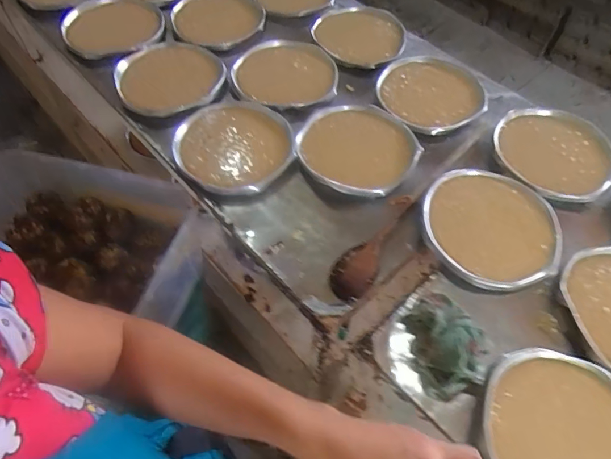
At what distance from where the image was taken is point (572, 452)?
1.579 ft

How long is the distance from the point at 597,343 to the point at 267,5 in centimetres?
96.2

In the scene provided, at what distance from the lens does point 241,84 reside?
0.856 m

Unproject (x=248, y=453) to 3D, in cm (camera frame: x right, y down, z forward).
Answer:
(-16.6, 65.5, 125.6)

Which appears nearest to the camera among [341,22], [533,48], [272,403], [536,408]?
[272,403]

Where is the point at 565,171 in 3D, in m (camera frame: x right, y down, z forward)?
(0.434, -0.097, 0.715)

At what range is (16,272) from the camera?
260 millimetres

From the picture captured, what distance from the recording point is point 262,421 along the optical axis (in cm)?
35.7

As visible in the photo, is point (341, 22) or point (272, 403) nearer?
point (272, 403)

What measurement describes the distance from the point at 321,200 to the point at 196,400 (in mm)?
404

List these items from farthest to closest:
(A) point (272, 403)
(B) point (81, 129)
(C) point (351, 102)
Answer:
(B) point (81, 129) → (C) point (351, 102) → (A) point (272, 403)

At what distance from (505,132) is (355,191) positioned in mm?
306

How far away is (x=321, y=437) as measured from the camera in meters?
0.343

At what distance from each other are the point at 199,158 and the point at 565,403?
2.051 feet

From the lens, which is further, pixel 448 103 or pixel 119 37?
pixel 119 37

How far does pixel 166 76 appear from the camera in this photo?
2.875 ft

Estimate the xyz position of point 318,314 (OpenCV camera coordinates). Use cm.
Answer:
(1.7, 11.4, 57.4)

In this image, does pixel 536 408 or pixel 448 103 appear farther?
pixel 448 103

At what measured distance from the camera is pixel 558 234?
2.047 ft

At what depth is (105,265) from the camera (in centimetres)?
83.8

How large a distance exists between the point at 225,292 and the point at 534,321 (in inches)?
30.00

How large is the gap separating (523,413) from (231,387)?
349 millimetres

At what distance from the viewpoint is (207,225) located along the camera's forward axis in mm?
984
